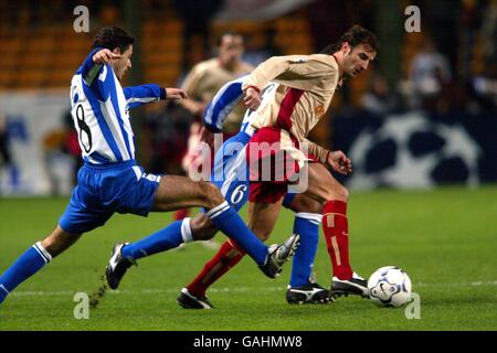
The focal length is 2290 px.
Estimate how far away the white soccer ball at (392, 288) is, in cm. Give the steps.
Edge pixels: (367, 286), (412, 286)
Actual size ~ 29.0 cm
Size in pixels = 412 - 367 = 45 px
Depth = focal length * actual size / size in pixels = 2290 * 29.0 / 45 = 1475.8 cm
